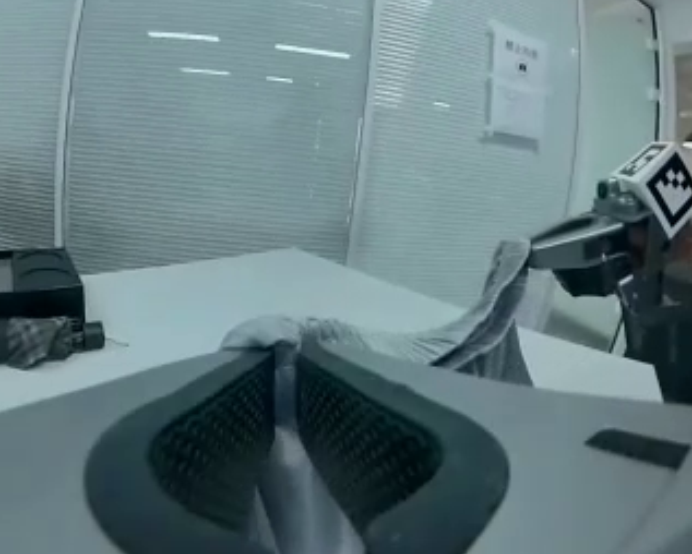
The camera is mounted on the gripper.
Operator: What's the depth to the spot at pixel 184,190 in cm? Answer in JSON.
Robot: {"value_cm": 99.3}
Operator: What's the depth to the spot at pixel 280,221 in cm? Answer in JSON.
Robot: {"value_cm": 112.5}
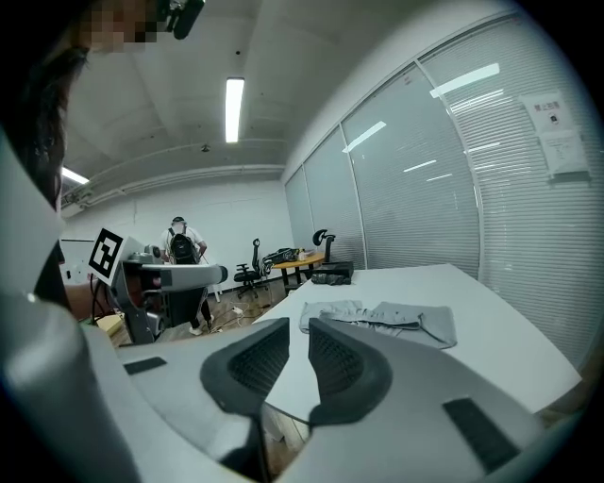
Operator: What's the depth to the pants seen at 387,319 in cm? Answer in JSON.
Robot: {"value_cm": 40.9}
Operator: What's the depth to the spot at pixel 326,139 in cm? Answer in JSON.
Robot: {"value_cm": 167.8}
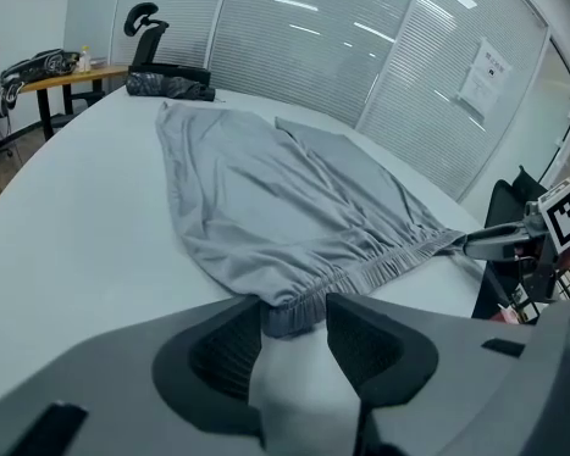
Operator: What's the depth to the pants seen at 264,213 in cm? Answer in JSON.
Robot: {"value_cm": 18.0}
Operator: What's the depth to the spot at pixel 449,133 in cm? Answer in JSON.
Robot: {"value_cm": 88.3}
